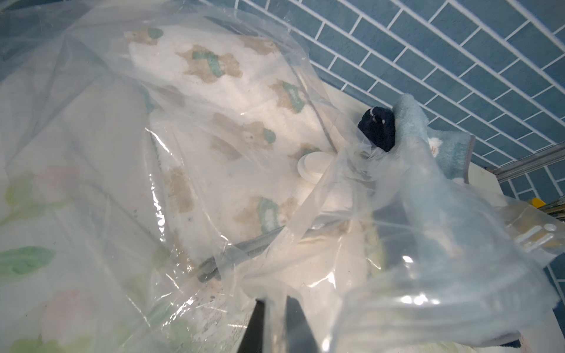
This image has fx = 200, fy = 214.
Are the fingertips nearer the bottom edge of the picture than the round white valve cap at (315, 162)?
Yes
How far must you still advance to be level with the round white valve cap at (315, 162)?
Approx. 19.1 cm
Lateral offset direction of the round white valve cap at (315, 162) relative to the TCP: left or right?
Right
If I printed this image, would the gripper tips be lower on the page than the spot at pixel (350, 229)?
Yes
